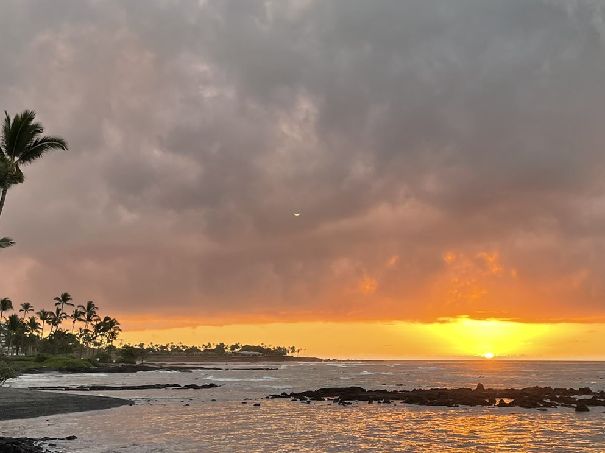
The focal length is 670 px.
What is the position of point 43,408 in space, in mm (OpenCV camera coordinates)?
(-14847, 10756, 40443)

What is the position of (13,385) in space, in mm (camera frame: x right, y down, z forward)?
(-26532, 15087, 65267)

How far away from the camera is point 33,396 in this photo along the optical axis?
151 feet

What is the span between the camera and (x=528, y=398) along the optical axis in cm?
5483

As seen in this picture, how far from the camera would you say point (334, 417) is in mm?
40869

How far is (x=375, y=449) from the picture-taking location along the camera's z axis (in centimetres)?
2565

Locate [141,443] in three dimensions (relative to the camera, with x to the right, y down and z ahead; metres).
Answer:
(-6.17, 8.53, 26.51)

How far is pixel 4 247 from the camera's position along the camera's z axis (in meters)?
55.3

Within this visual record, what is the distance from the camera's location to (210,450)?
81.7ft

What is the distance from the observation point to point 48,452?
2297cm

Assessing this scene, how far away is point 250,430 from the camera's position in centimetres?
3244

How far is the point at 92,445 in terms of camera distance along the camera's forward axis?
25.6m
